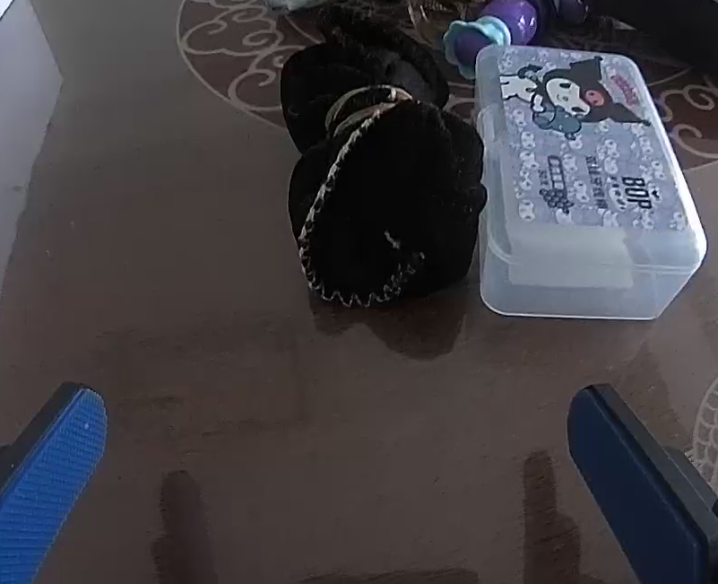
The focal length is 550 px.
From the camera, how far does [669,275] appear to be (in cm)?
13.6

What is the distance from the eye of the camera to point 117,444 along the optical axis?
137mm

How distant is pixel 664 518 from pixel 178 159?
7.43 inches

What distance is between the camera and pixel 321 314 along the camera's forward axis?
0.512 feet

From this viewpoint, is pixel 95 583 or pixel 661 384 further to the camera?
pixel 661 384

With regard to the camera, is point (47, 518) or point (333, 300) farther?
point (333, 300)

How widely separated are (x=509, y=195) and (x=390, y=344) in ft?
0.170

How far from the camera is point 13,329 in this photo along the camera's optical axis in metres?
0.157

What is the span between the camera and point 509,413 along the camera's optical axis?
5.40 inches

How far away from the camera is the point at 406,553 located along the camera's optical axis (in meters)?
0.120

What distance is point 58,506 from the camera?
0.086m

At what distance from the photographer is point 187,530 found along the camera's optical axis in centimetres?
12.4

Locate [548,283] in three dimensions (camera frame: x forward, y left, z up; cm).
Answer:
(14.3, -5.1, 0.2)

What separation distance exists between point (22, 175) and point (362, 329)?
15.9 centimetres

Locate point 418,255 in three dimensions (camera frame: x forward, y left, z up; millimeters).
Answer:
(146, -16, 10)

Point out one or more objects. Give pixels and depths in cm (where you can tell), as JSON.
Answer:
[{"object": "glossy table", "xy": [186, 416], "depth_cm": 14.1}, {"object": "clear plastic box", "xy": [590, 183]}]

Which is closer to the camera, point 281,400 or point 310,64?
point 281,400

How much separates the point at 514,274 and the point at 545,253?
0.010 meters
